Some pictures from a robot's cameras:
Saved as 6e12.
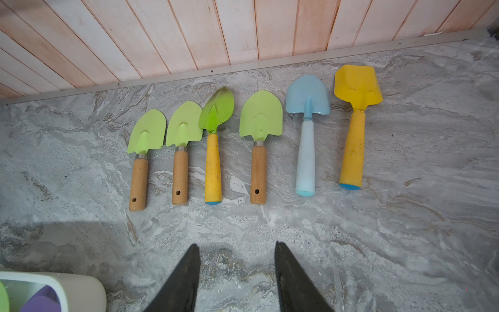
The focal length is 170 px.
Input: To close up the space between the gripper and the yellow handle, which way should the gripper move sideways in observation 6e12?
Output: Right
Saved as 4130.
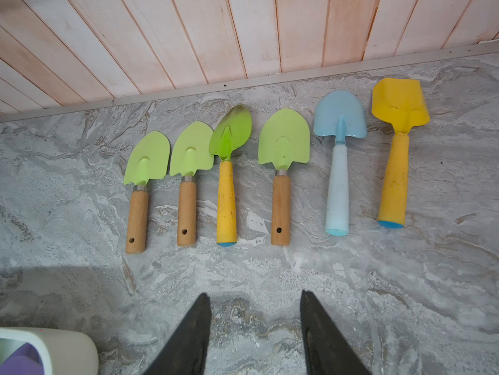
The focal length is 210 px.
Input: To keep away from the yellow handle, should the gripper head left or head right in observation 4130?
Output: Left
